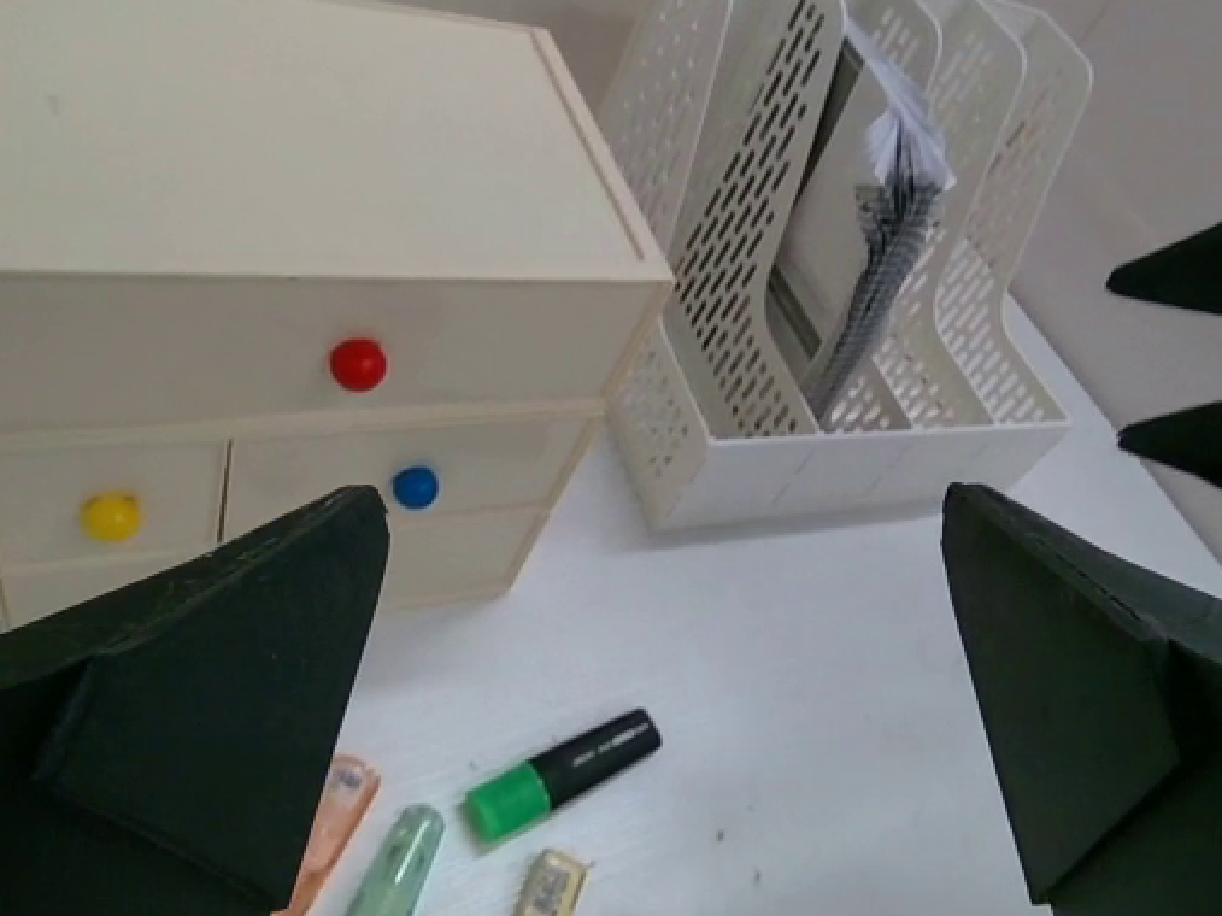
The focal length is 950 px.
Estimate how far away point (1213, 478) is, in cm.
34.1
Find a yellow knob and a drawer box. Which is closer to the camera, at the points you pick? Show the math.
Yellow knob: at (112, 519), depth ≈ 33.6 cm
Drawer box: at (502, 461), depth ≈ 42.0 cm
Compare the depths: 33.6 < 42.0
Answer: yellow knob
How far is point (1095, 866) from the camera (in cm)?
9.5
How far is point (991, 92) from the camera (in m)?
0.659
